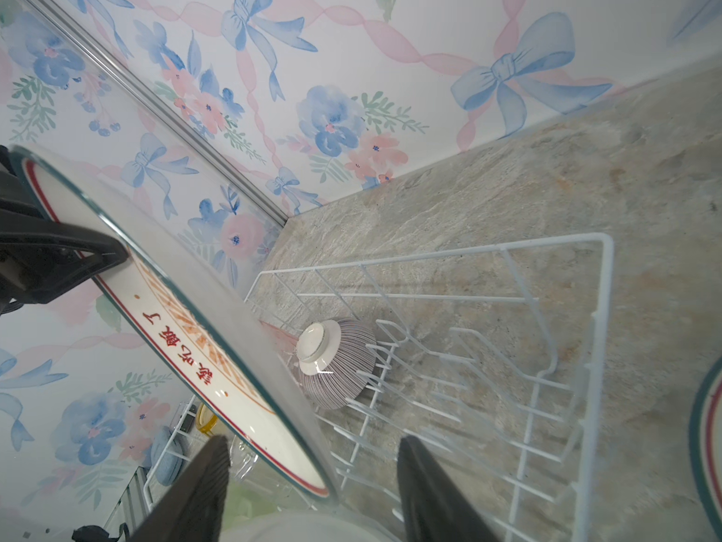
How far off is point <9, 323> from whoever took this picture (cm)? It's roughly 53 cm from the lens.
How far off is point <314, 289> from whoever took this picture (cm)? It's roughly 61 cm from the lens.
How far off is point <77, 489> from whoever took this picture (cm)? It's roughly 60 cm from the lens.
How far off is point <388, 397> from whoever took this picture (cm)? It's roughly 37 cm from the lens.
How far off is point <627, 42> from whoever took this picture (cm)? It's roughly 39 cm from the lens.
